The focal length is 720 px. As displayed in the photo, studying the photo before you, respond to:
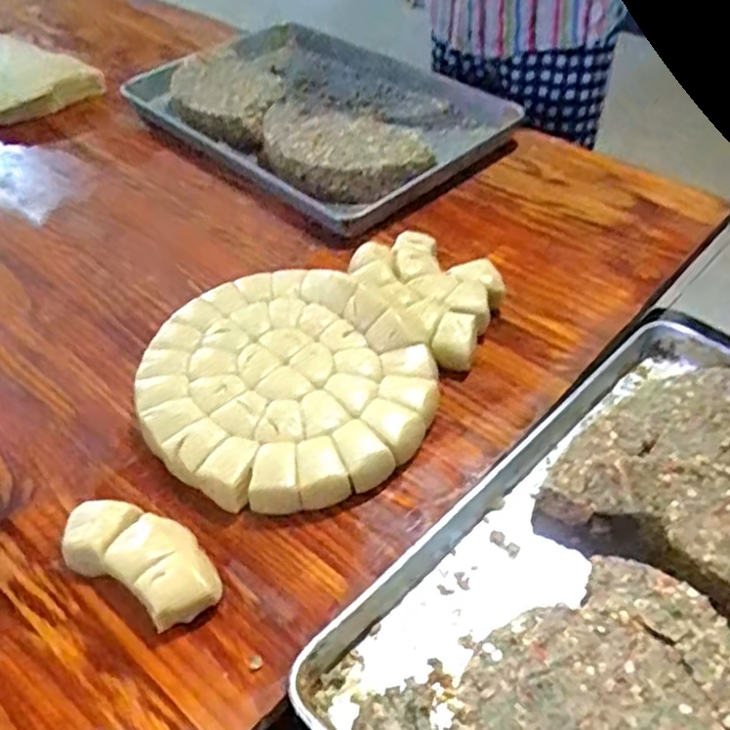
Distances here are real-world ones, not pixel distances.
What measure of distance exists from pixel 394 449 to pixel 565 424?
0.209 meters

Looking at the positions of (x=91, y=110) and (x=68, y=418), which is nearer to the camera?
(x=68, y=418)

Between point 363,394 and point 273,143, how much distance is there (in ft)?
1.803

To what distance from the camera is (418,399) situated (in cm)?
76.1

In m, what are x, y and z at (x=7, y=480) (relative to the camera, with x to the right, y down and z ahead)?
(-0.371, 0.120, 0.748)

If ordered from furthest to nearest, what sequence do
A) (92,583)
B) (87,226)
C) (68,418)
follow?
(87,226) → (68,418) → (92,583)

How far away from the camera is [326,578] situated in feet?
2.135

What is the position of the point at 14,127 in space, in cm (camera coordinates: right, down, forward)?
(-65.1, -44.1, 133.8)

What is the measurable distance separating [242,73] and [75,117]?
329 mm

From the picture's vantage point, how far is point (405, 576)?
26.09 inches

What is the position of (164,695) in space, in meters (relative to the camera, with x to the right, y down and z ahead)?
(-0.163, 0.269, 0.588)

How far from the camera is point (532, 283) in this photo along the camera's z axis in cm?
93.0

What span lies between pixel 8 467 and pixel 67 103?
3.011 feet

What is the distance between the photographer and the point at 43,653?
615mm

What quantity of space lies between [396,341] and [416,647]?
1.042 feet

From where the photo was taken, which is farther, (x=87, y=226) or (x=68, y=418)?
(x=87, y=226)

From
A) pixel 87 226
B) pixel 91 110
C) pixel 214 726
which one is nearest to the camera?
pixel 214 726

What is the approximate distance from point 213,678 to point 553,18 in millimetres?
1126

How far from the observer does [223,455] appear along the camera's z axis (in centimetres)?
70.2

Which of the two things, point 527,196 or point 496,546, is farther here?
point 527,196

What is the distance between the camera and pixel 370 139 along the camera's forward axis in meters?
1.105

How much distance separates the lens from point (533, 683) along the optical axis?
1.854 feet

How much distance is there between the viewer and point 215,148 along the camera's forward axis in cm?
115.6
